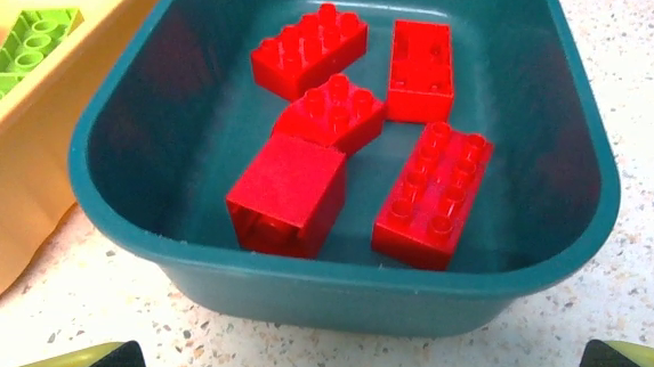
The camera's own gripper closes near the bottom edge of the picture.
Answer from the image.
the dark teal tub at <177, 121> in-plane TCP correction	Left by 7.6 centimeters / up by 2.0 centimeters.
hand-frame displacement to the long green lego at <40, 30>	Left by 18.0 centimeters / up by 4.8 centimeters / forward by 19.7 centimeters.
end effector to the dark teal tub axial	11.2 centimeters.
